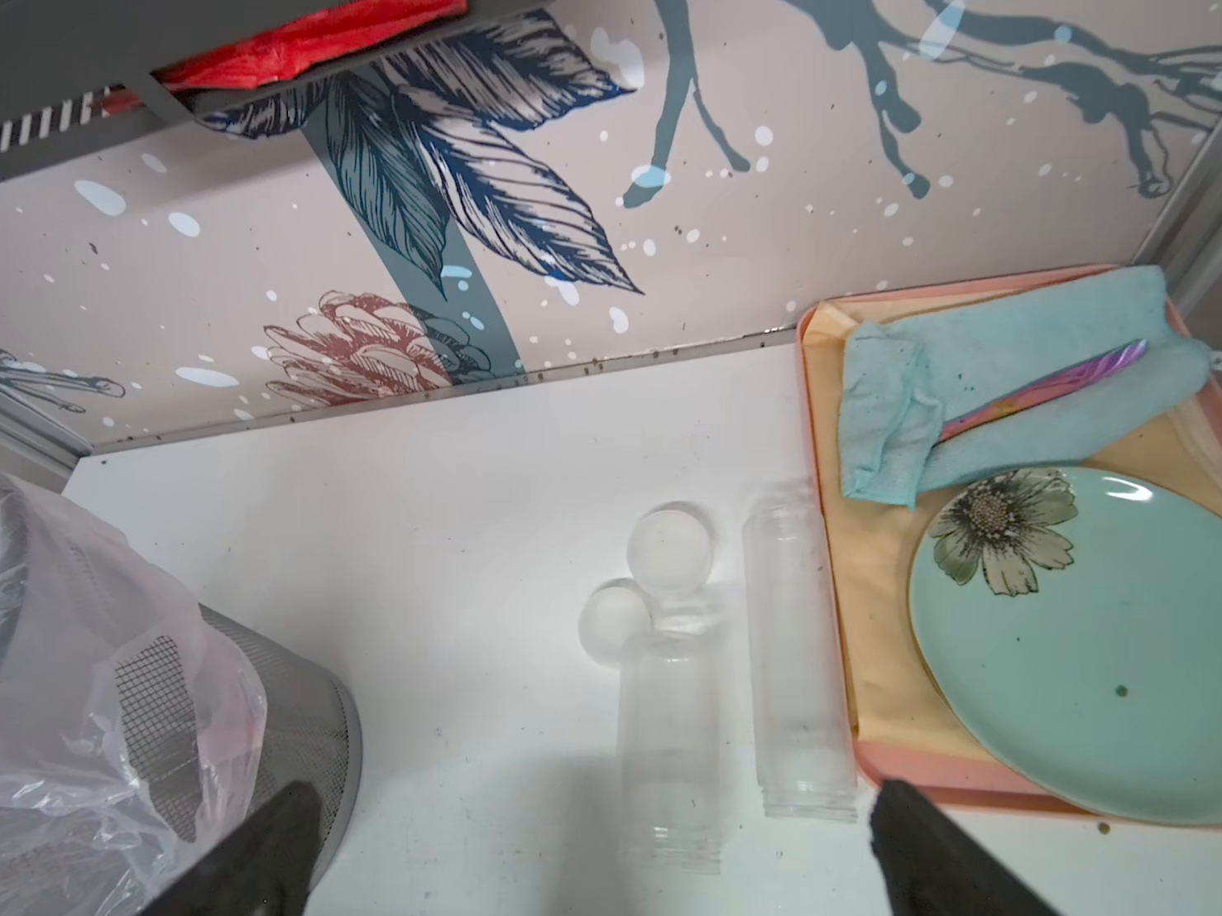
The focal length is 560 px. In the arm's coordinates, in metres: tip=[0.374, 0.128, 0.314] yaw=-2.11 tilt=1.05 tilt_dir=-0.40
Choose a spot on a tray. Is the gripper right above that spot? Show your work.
Tray: pixel (958, 775)
Spot straight below the gripper: (708, 856)
Gap right in the picture ≈ 0.150 m
Gap up in the picture ≈ 0.037 m
Picture right, in the arm's axes = (cos(yaw), sin(yaw)) = (cos(-2.11), sin(-2.11)) = (-0.513, -0.858)
Picture up, in the arm's axes = (-sin(yaw), cos(yaw)) = (0.858, -0.513)
Move = gap right × picture right + gap up × picture up = 0.150 × (-0.513, -0.858) + 0.037 × (0.858, -0.513) = (-0.045, -0.148) m
New position = tip + move = (0.374, 0.128) + (-0.045, -0.148) = (0.329, -0.020) m
Length of the move = √((-0.045)² + (-0.148)²) = 0.155 m
Lined up (within 0.02 m)? 0.155 ≥ 0.02, so no
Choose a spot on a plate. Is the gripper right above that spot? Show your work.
Plate: pixel (1128, 644)
Spot straight below the gripper: (708, 856)
Gap right in the picture ≈ 0.258 m
Gap up in the picture ≈ 0.099 m
Picture right, in the arm's axes = (cos(yaw), sin(yaw)) = (cos(-2.11), sin(-2.11)) = (-0.513, -0.858)
Picture up, in the arm's axes = (-sin(yaw), cos(yaw)) = (0.858, -0.513)
Move = gap right × picture right + gap up × picture up = 0.258 × (-0.513, -0.858) + 0.099 × (0.858, -0.513) = (-0.047, -0.272) m
New position = tip + move = (0.374, 0.128) + (-0.047, -0.272) = (0.327, -0.144) m
Length of the move = √((-0.047)² + (-0.272)²) = 0.276 m
Lined up (within 0.02 m)? 0.276 ≥ 0.02, so no
